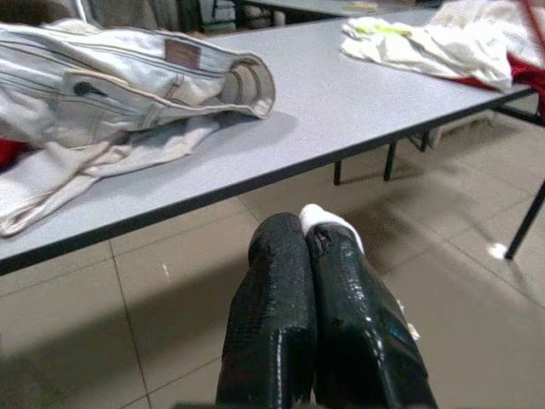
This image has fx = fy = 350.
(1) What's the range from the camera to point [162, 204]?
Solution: 12.9 inches
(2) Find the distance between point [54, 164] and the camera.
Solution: 13.3 inches
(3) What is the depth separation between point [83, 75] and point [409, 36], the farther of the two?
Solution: 14.6 inches
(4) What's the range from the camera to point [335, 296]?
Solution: 2.5 inches
